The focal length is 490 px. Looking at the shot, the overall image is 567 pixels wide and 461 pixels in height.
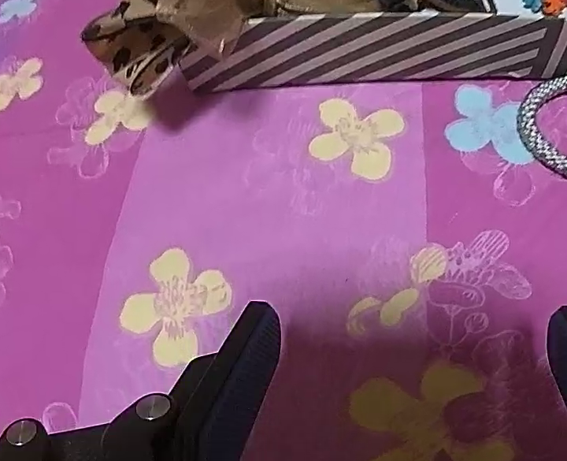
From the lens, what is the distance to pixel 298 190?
176 mm

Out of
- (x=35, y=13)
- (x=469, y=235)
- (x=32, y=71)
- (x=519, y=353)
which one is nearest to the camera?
(x=519, y=353)

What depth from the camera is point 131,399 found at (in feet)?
0.50

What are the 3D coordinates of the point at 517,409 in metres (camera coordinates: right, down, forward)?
(0.068, 0.056, 0.128)

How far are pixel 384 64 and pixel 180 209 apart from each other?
0.319ft

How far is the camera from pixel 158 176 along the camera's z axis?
0.19 metres

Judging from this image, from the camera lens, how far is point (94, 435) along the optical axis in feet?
0.27

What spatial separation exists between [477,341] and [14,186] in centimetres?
20.5

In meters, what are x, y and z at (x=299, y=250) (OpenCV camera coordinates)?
(0.005, 0.007, 0.165)

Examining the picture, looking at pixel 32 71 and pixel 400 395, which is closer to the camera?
pixel 400 395

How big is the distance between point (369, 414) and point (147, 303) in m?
0.08

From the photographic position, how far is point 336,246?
0.537 ft

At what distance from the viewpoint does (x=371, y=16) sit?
159 mm

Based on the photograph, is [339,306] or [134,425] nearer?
[134,425]

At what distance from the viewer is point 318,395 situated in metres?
0.14

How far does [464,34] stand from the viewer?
0.16 m

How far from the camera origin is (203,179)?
185 millimetres

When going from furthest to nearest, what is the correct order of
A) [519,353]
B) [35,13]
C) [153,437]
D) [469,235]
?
[35,13]
[469,235]
[519,353]
[153,437]

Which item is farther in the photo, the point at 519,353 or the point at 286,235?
the point at 286,235

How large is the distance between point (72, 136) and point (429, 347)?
0.580ft

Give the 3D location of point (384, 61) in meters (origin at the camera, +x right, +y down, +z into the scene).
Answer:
(0.038, -0.066, 0.180)

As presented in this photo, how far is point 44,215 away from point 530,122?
0.20 meters

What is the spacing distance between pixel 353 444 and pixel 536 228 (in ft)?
0.32
